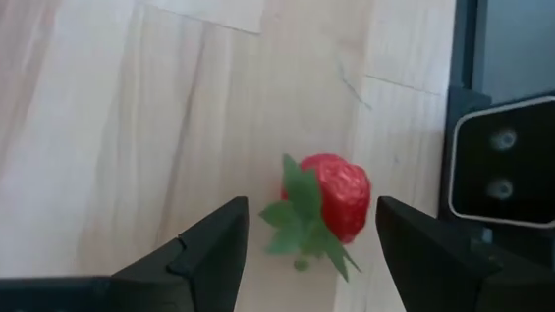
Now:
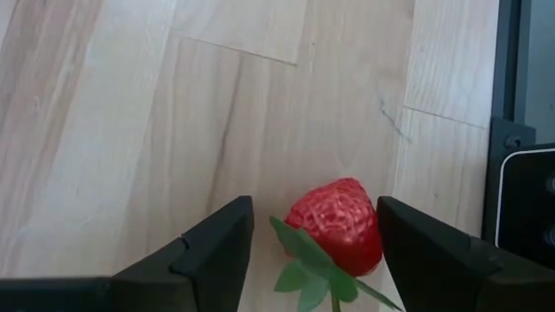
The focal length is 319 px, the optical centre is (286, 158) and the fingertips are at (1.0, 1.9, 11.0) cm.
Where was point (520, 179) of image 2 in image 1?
[469, 140]
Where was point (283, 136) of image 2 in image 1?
[246, 103]
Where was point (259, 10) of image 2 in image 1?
out of view
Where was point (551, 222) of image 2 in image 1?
[494, 176]
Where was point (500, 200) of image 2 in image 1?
[453, 162]
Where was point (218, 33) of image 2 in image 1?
[182, 4]
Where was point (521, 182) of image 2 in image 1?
[469, 143]
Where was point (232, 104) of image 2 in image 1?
[196, 72]
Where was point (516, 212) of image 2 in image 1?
[467, 171]
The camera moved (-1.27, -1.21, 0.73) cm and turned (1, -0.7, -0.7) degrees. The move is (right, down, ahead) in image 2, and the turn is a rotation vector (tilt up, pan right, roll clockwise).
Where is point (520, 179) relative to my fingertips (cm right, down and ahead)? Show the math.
Same point in image 1: (469, 140)
Lens distortion: small
With the camera's turn undone = (469, 140) rotated by (-1, 0.7, 0.7) degrees = (474, 148)
Disparity in x = 474 - 520 = -46 px
Pixels from centre = 474 - 286 = 188 px
Depth = (focal length × move right - pixels from centre × move ahead) / disparity = (319 × (-1.27) - 188 × 0.73) / (-46) = (-405.13 - 137.24) / (-46) = -542.37 / (-46) = 11.8 cm
Right of the camera = (x - centre x) × depth / focal length = (520 - 286) × 11.8 / 319 = 8.7 cm
Down from the camera = (y - centre y) × depth / focal length = (179 - 158) × 11.8 / 319 = 0.8 cm
From the fingertips = (right, down, depth) - fingertips = (8.7, 0.8, 11.8) - (1.0, 1.9, 11.0) = (7.7, -1.1, 0.8) cm
Between the fingers? no
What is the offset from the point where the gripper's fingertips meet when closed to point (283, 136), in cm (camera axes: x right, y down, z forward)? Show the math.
Same point in image 1: (246, 103)
Lens distortion: small
With the camera's turn undone = (246, 103) rotated by (-1, 0.7, 0.7) degrees = (251, 108)
Disparity in x = 251 - 283 = -32 px
Pixels from centre = 251 - 286 = -35 px
Depth = (focal length × move right - pixels from centre × move ahead) / disparity = (319 × (-1.27) - (-35) × 0.73) / (-32) = (-405.13 - (-25.55)) / (-32) = -379.58 / (-32) = 11.9 cm
Right of the camera = (x - centre x) × depth / focal length = (283 - 286) × 11.9 / 319 = -0.1 cm
Down from the camera = (y - centre y) × depth / focal length = (136 - 158) × 11.9 / 319 = -0.8 cm
From the fingertips = (right, down, depth) - fingertips = (-0.1, -0.8, 11.9) - (1.0, 1.9, 11.0) = (-1.1, -2.7, 0.9) cm
Between the fingers? no
